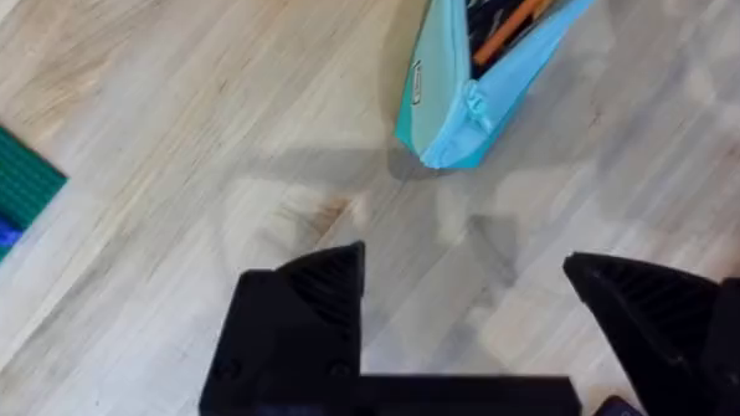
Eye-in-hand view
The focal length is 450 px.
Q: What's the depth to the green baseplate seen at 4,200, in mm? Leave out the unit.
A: 376
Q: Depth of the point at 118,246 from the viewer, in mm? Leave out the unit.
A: 384
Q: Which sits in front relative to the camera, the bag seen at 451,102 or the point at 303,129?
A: bag seen at 451,102
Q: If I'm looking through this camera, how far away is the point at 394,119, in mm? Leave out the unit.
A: 393
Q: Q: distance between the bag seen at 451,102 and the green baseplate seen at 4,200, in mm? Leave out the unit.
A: 373
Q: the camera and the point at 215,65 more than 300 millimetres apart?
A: Yep
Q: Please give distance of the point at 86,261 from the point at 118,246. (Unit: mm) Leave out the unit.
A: 30
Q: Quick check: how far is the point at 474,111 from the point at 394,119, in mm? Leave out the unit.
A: 100
